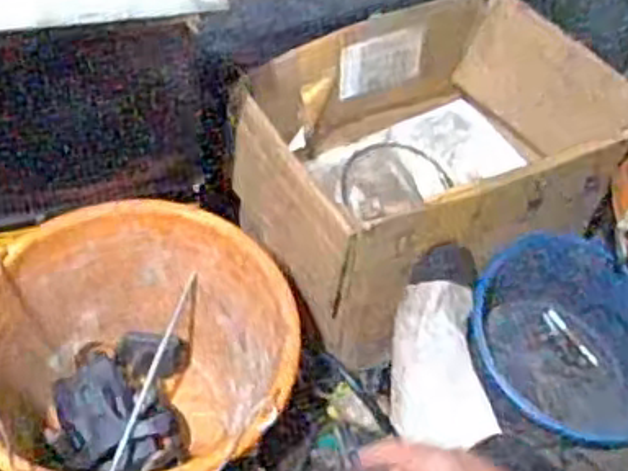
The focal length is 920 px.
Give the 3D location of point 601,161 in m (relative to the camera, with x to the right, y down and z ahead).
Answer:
(0.245, -0.063, 0.811)

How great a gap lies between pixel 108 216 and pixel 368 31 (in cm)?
29.9

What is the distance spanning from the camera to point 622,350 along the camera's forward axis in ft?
2.791

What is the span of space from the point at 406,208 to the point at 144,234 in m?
0.218

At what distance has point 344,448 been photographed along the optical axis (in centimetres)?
79.3

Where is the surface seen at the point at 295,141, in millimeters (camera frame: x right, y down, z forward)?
(-17, -85, 839)

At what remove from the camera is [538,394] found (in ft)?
2.954

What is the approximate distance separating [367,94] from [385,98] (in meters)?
0.024

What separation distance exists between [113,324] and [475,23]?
1.456ft

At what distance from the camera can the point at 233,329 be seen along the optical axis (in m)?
0.777

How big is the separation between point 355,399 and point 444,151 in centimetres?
29.0

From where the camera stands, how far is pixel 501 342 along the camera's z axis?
2.991 ft

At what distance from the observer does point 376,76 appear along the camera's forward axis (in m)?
0.880

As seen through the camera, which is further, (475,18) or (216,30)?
(475,18)

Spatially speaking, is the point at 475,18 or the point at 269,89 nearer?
the point at 269,89

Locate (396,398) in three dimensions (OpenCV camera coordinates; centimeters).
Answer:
(6.7, 13.2, 74.9)

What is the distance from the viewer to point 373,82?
0.882 metres

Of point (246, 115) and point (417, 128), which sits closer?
point (246, 115)

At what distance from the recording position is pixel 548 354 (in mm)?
894

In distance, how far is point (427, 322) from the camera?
73.3 cm

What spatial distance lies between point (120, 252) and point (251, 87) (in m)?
0.177
